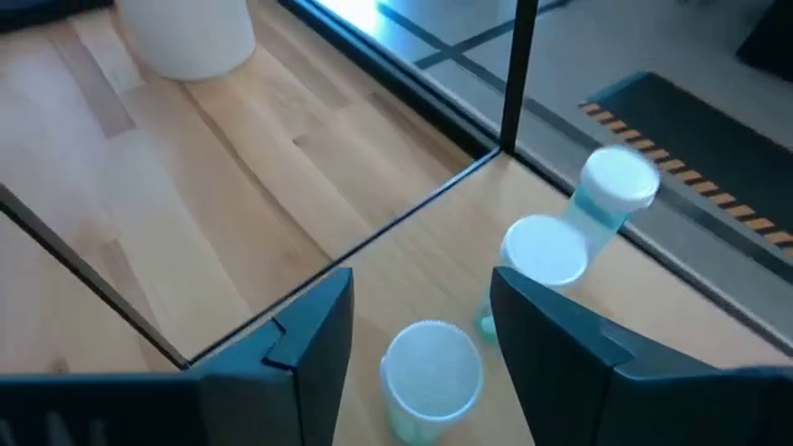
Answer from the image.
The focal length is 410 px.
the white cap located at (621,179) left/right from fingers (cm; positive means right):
7
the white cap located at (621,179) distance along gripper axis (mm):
51
